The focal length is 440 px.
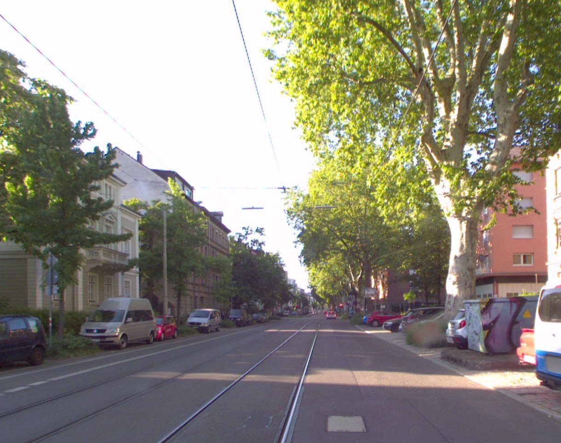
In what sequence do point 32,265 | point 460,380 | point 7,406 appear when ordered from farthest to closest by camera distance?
1. point 32,265
2. point 460,380
3. point 7,406

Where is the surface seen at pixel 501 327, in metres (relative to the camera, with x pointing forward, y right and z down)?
(11.40, 6.07, 2.82)

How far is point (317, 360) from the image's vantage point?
13.3m

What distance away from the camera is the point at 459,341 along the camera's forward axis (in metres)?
14.3

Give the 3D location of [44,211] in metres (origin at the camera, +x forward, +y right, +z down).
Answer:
(18.21, -8.91, -0.24)

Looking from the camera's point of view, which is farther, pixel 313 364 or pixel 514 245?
pixel 514 245

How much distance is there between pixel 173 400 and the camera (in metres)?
7.36

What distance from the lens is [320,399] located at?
7.23m

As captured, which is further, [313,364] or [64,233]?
[64,233]

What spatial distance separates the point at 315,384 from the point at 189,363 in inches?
218

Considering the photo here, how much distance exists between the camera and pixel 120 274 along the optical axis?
35514 mm

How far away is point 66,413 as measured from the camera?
673cm

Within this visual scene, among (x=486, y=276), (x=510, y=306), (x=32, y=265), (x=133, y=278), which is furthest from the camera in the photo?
(x=486, y=276)

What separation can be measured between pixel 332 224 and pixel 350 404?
39.7 m

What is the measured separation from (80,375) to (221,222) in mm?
63225

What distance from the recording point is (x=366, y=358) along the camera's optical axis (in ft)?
44.4

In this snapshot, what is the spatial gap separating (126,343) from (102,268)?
12.8 meters

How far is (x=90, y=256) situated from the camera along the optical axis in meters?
30.8

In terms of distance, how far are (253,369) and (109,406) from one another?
4.83m

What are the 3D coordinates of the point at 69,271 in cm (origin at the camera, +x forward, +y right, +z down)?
(1817, -820, 201)

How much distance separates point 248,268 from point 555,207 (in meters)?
40.9

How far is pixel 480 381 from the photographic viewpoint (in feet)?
29.0

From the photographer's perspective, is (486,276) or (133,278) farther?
(486,276)
